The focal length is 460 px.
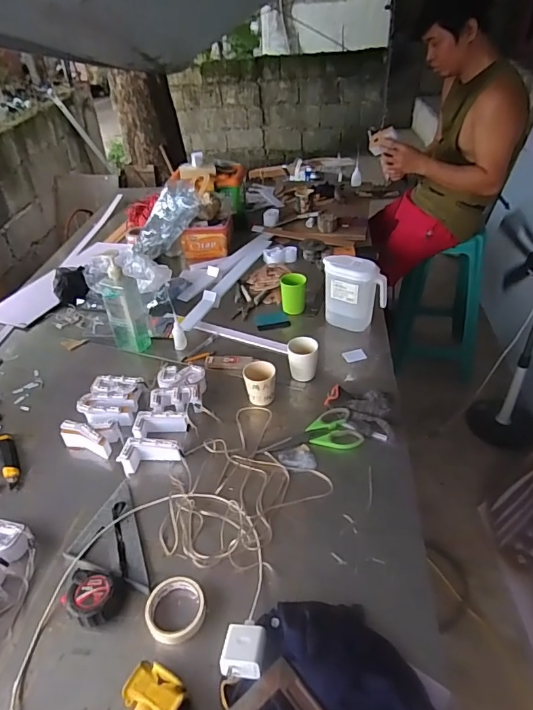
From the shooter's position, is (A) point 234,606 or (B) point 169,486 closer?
(A) point 234,606

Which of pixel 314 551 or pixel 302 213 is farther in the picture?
pixel 302 213

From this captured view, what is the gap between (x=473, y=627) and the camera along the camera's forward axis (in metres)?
1.331

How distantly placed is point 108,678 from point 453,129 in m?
1.996

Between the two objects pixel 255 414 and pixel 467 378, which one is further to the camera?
pixel 467 378

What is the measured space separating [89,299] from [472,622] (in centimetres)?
151.3

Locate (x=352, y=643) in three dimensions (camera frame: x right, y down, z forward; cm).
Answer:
(11.9, 40.1, 64.6)

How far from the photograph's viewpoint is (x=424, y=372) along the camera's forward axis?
207.8 cm

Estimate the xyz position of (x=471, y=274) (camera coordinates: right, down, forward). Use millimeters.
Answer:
(894, -353, 2024)

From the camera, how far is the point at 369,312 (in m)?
1.288

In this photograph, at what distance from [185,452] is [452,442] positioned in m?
1.265

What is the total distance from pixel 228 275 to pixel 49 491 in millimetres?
894

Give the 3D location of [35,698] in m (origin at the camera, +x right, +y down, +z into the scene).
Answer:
(-0.328, 0.489, 0.660)

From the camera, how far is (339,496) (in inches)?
34.74

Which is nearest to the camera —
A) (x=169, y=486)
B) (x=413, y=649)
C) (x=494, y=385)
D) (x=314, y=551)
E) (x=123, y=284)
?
(x=413, y=649)

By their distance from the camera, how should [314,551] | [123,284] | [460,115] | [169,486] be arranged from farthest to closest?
1. [460,115]
2. [123,284]
3. [169,486]
4. [314,551]

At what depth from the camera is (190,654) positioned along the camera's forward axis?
0.695 m

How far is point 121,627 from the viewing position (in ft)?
2.380

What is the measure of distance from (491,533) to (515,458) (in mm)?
496

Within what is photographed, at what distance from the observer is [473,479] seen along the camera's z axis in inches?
69.80

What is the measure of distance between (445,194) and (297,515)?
1.449 metres

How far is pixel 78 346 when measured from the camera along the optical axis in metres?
1.330

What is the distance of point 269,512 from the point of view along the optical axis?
862 mm
